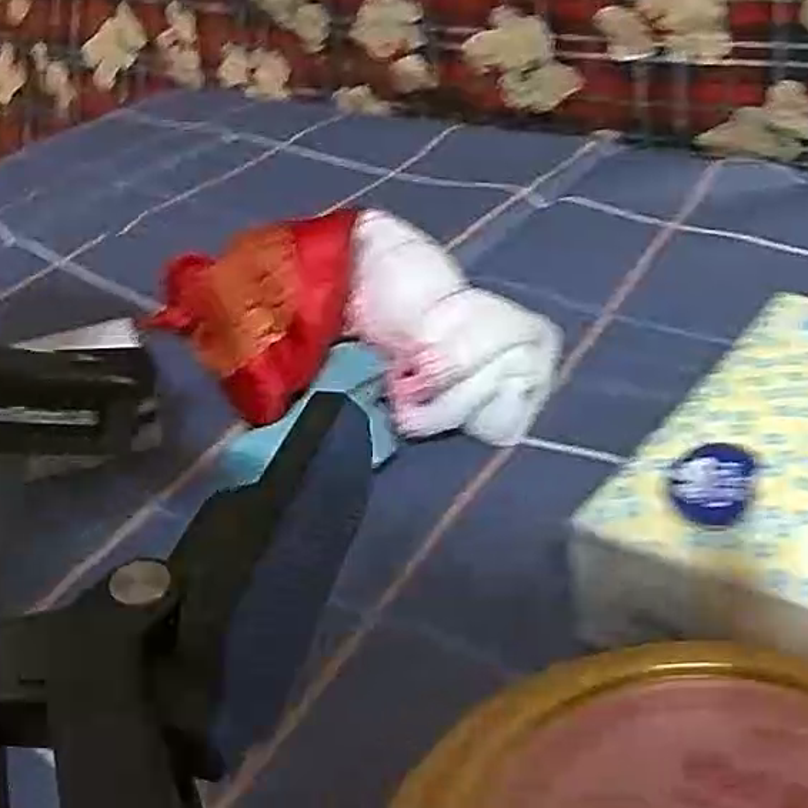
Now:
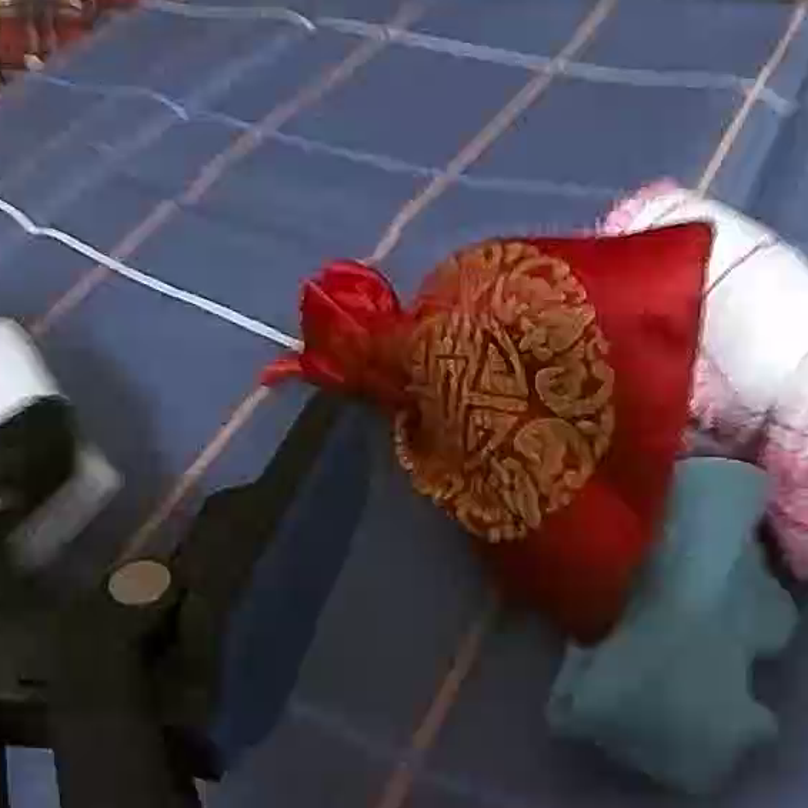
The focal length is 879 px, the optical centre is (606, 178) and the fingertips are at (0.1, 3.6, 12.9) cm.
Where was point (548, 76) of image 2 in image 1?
[384, 179]
